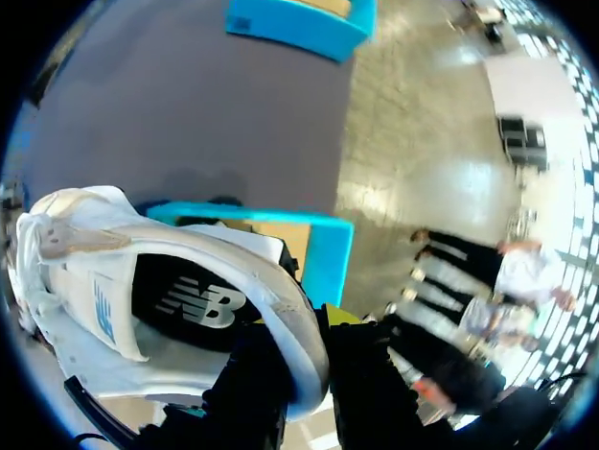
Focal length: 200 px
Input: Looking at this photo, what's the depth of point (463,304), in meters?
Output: Depth: 1.198 meters.
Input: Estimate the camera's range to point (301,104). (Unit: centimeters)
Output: About 38.3 centimeters.
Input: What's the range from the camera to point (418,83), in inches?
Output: Maybe 57.0 inches.
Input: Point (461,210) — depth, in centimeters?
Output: 203.8 centimeters.
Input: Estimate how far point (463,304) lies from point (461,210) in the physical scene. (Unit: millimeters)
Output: Looks like 1430 millimeters.
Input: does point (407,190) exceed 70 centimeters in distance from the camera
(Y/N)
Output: Y
